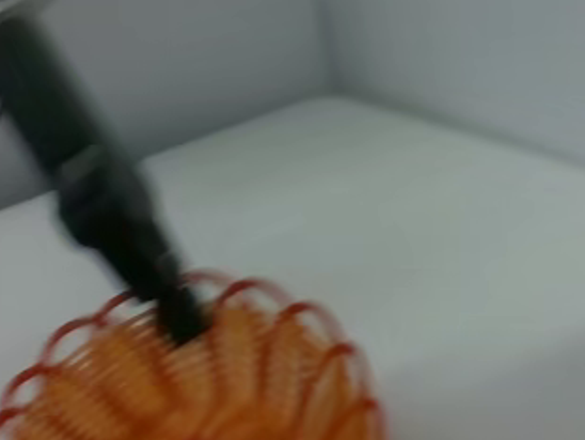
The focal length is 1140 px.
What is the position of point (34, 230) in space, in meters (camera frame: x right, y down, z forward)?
(-0.179, 0.007, 0.799)

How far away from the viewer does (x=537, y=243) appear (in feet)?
1.981

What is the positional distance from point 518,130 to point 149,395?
35.9 centimetres

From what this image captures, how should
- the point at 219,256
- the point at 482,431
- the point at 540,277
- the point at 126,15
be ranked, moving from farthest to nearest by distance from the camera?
the point at 126,15 → the point at 219,256 → the point at 540,277 → the point at 482,431

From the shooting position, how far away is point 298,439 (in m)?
0.441

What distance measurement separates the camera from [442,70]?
31.03 inches

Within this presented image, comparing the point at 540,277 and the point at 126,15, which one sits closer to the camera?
the point at 540,277

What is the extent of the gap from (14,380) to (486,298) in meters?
0.229

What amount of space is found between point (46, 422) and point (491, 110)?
15.97 inches

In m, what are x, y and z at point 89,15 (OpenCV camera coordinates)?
(-0.152, -0.153, 0.850)

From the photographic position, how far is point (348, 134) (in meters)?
0.845

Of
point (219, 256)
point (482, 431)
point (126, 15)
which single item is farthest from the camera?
point (126, 15)

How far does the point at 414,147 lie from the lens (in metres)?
0.782

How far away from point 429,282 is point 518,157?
0.169m

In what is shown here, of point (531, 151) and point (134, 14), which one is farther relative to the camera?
point (134, 14)

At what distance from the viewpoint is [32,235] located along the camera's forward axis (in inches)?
31.15

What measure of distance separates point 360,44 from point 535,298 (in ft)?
1.248

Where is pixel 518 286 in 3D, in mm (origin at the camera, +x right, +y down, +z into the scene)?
(112, 33, 565)

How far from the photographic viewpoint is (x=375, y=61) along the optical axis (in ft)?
2.856

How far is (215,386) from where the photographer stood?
0.466 m

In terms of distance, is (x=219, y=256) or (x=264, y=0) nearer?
(x=219, y=256)

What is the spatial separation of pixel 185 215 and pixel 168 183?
7.6 cm

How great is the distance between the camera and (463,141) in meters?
0.773
